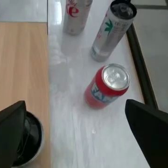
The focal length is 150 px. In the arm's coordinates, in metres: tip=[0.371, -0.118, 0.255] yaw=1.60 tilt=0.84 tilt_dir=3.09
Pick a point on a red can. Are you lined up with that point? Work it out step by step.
Red can: pixel (108, 86)
Where the gripper would land if lowered vertically: (57, 145)
Offset right in the picture ≈ 0.083 m
Offset up in the picture ≈ 0.087 m
Picture right, in the arm's axes = (cos(yaw), sin(yaw)) = (cos(1.60), sin(1.60)) = (-0.029, 1.000)
Picture up, in the arm's axes = (-sin(yaw), cos(yaw)) = (-1.000, -0.029)
Move = offset right · picture right + offset up · picture up = 0.083 · (-0.029, 1.000) + 0.087 · (-1.000, -0.029) = (-0.089, 0.080) m
Goal = tip + move = (0.371, -0.118) + (-0.089, 0.080) = (0.282, -0.038) m
Length of the move = √((-0.089)² + 0.080²) = 0.120 m
Lined up (within 0.02 m)? 0.120 ≥ 0.02, so no
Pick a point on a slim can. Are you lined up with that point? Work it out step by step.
Slim can: pixel (113, 30)
Where the gripper would land if lowered vertically: (57, 145)
Offset right in the picture ≈ 0.107 m
Offset up in the picture ≈ 0.216 m
Picture right, in the arm's axes = (cos(yaw), sin(yaw)) = (cos(1.60), sin(1.60)) = (-0.029, 1.000)
Picture up, in the arm's axes = (-sin(yaw), cos(yaw)) = (-1.000, -0.029)
Move = offset right · picture right + offset up · picture up = 0.107 · (-0.029, 1.000) + 0.216 · (-1.000, -0.029) = (-0.219, 0.101) m
Goal = tip + move = (0.371, -0.118) + (-0.219, 0.101) = (0.152, -0.017) m
Length of the move = √((-0.219)² + 0.101²) = 0.241 m
Lined up (within 0.02 m)? 0.241 ≥ 0.02, so no
